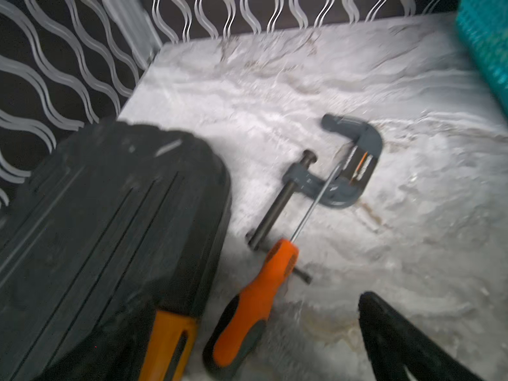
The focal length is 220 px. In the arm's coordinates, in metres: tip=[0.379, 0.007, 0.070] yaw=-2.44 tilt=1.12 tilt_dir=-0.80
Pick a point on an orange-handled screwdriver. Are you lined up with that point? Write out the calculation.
Orange-handled screwdriver: at (254, 302)
Spot straight below the gripper: (269, 320)
Gap right in the picture ≈ -0.008 m
Gap up in the picture ≈ 0.008 m
Picture right, in the arm's axes = (cos(yaw), sin(yaw)) = (cos(-2.44), sin(-2.44)) = (-0.764, -0.645)
Picture up, in the arm's axes = (-sin(yaw), cos(yaw)) = (0.645, -0.764)
Move = gap right · picture right + gap up · picture up = -0.008 · (-0.764, -0.645) + 0.008 · (0.645, -0.764) = (0.011, -0.001) m
Target = tip + move = (0.379, 0.007) + (0.011, -0.001) = (0.390, 0.006) m
Distance to move = √(0.011² + (-0.001)²) = 0.011 m
Lined up (within 0.02 m)? 0.011 < 0.02, so yes
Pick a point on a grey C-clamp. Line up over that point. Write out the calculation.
Grey C-clamp: at (372, 144)
Spot straight below the gripper: (269, 320)
Gap right in the picture ≈ 0.098 m
Gap up in the picture ≈ 0.128 m
Picture right, in the arm's axes = (cos(yaw), sin(yaw)) = (cos(-2.44), sin(-2.44)) = (-0.764, -0.645)
Picture up, in the arm's axes = (-sin(yaw), cos(yaw)) = (0.645, -0.764)
Move = gap right · picture right + gap up · picture up = 0.098 · (-0.764, -0.645) + 0.128 · (0.645, -0.764) = (0.008, -0.161) m
Target = tip + move = (0.379, 0.007) + (0.008, -0.161) = (0.387, -0.154) m
Distance to move = √(0.008² + (-0.161)²) = 0.161 m
Lined up before the move (within 0.02 m)? 0.161 ≥ 0.02, so no
